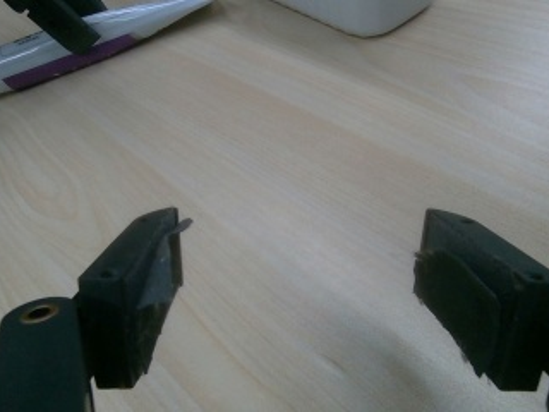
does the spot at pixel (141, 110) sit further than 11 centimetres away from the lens Yes.
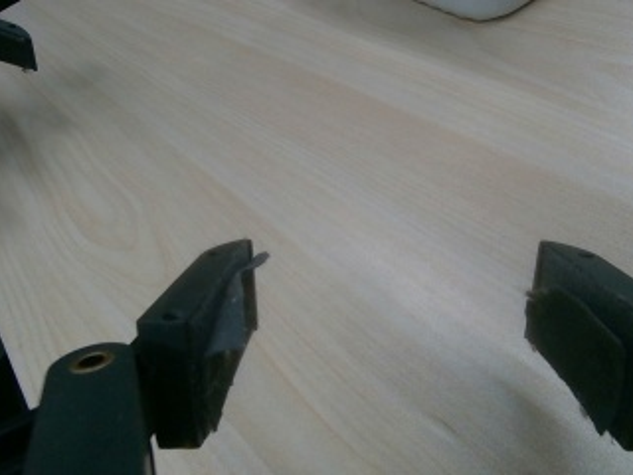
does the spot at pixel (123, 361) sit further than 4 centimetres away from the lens Yes.
